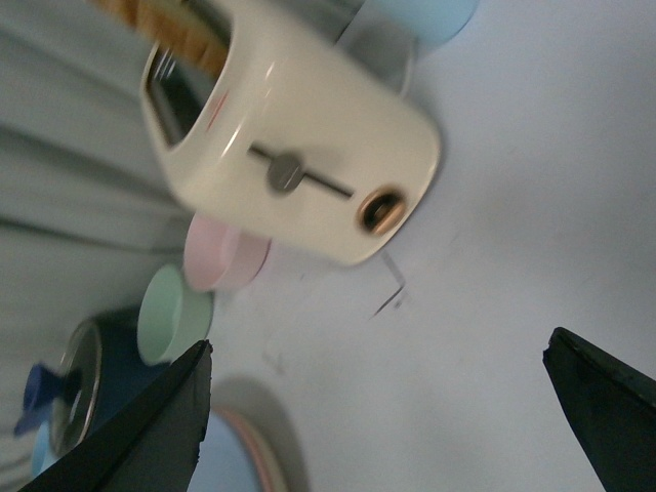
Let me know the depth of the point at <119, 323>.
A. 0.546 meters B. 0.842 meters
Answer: A
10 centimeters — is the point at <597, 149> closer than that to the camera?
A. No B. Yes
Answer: A
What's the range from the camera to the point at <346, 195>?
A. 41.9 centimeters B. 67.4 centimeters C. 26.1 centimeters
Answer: C
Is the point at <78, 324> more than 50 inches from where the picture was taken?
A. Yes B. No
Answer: B
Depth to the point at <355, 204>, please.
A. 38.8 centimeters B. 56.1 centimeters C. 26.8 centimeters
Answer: C
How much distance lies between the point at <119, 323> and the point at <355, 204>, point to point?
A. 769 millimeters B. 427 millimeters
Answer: B
